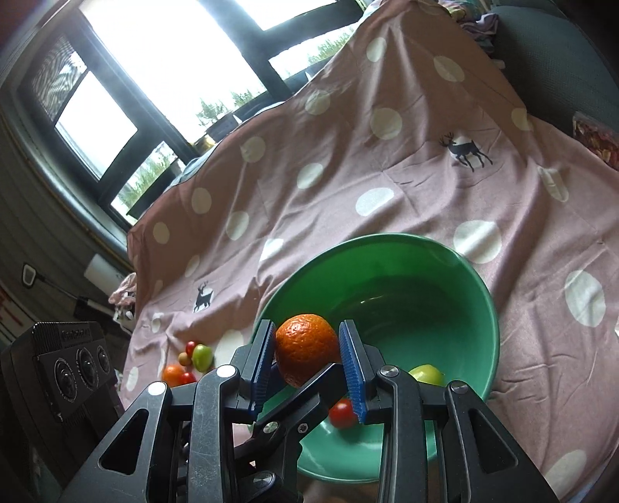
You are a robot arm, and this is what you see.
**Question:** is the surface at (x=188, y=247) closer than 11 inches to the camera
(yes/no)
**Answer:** no

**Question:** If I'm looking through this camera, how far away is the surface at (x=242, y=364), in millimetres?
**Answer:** 86 millimetres

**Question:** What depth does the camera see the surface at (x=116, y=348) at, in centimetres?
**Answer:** 154.5 centimetres

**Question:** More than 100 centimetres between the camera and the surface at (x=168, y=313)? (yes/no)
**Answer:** no

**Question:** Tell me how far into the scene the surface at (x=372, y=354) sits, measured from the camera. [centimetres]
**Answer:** 9.1 centimetres

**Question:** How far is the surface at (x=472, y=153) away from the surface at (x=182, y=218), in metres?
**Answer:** 0.724 metres

